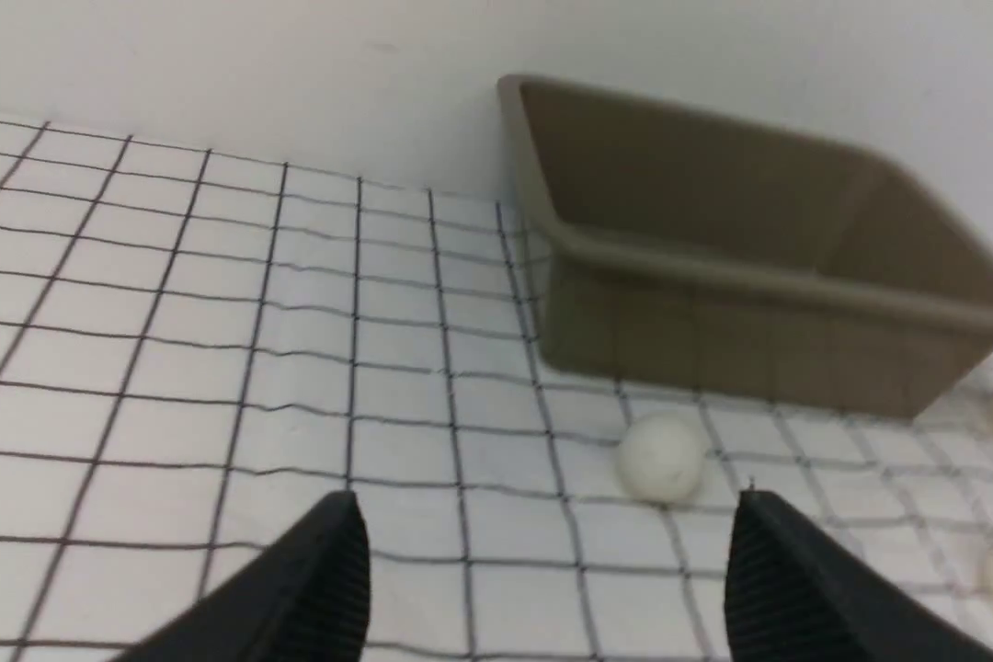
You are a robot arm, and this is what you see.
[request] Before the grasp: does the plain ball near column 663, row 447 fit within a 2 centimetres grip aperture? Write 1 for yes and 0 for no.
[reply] 0
